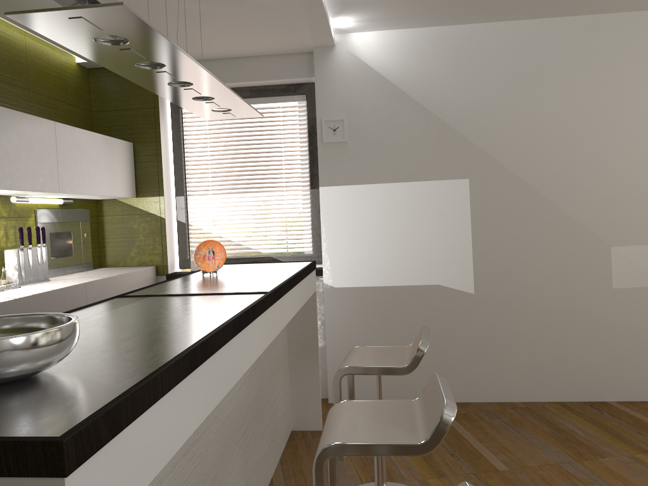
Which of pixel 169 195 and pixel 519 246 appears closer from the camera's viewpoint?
pixel 519 246

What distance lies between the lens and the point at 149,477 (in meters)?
1.06

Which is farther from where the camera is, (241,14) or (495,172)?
(495,172)

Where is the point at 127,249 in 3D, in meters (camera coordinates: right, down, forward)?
(-1.57, 0.05, 4.49)

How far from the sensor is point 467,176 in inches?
160

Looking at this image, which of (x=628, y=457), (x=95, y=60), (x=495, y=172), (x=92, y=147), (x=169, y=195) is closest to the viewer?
(x=95, y=60)

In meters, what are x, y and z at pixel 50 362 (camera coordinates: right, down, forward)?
(-0.54, 0.23, 1.10)

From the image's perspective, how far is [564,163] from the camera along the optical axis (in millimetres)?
4002

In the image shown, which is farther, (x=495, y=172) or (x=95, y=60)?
(x=495, y=172)

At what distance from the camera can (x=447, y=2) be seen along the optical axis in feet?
11.8

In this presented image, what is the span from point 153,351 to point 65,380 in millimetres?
238

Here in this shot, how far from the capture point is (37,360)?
1062mm

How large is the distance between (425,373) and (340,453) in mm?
2609

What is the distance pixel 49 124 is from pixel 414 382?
302 centimetres

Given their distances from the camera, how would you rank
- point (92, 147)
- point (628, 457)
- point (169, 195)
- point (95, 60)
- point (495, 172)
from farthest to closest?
point (169, 195)
point (495, 172)
point (92, 147)
point (628, 457)
point (95, 60)

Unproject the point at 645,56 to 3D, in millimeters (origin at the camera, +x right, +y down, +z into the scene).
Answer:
(2239, -1297, 3905)

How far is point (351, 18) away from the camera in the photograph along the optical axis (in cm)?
380

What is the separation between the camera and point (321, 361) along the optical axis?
438 cm

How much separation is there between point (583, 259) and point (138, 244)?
338cm

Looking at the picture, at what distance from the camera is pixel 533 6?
3.71 metres

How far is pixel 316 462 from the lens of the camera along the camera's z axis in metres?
1.71

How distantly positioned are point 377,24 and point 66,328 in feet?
11.2

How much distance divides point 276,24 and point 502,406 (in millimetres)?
3066
